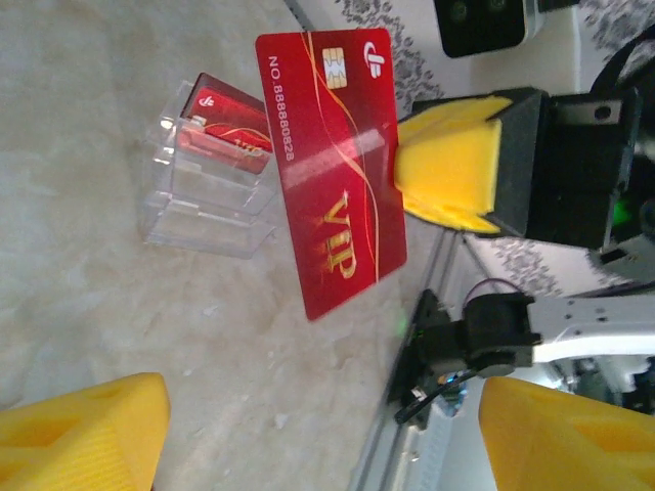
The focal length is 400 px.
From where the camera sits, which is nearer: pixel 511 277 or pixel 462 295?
pixel 462 295

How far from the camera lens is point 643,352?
0.390 metres

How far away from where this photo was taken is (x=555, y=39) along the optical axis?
0.589 feet

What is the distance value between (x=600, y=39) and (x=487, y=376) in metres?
0.461

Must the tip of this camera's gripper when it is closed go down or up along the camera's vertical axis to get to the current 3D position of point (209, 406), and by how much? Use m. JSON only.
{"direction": "down", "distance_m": 0.089}

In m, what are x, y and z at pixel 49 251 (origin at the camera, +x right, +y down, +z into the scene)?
(-0.182, 0.001, 0.268)

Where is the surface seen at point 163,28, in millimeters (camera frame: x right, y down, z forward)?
(-161, -226, 407)

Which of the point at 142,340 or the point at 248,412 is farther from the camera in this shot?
the point at 248,412

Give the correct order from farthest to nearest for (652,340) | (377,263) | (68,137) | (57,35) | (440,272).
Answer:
(440,272) > (652,340) > (57,35) > (68,137) > (377,263)

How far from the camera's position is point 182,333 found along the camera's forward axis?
31.7 centimetres

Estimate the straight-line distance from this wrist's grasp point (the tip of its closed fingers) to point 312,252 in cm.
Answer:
4.6

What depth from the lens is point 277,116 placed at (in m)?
0.108

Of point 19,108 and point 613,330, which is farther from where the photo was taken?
point 613,330

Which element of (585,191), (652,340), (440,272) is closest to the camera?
(585,191)

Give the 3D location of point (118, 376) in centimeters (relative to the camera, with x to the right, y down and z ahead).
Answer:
(-13.8, 8.8, 27.3)

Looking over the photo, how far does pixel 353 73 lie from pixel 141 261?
0.249m

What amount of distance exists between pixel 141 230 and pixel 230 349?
12.2 cm

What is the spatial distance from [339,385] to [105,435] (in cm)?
37.2

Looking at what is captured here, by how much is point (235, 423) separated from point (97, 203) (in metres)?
0.204

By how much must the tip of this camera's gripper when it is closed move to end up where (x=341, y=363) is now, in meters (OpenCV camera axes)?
(0.021, 0.089, 0.338)

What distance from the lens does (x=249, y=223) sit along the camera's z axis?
0.403 meters

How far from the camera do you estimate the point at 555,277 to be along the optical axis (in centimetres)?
74.7

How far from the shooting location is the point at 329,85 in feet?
0.385

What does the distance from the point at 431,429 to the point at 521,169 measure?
44.0cm

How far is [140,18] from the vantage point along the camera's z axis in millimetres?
390

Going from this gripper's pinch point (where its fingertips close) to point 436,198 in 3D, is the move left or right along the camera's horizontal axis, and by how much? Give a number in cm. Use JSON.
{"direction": "right", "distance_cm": 4.1}

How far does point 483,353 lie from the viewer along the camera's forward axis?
17.63 inches
